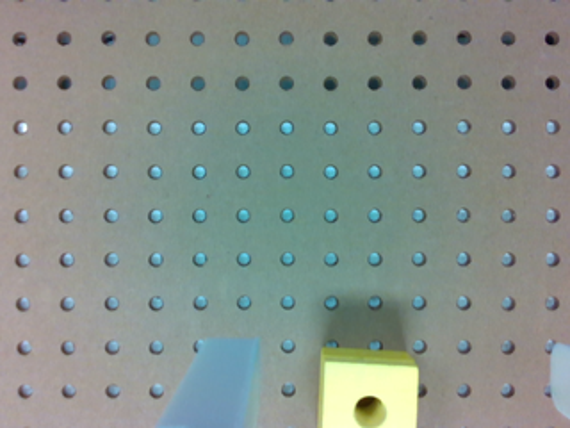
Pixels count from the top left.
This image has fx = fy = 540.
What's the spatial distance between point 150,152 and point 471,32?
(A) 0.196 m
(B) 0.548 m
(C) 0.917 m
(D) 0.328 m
A
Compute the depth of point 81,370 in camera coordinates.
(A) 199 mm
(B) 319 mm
B
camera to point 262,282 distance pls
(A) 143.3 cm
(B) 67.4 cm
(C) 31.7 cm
C
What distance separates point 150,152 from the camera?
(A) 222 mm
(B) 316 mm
B
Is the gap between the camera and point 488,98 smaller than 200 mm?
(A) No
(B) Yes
A
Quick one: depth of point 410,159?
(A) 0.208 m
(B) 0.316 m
B
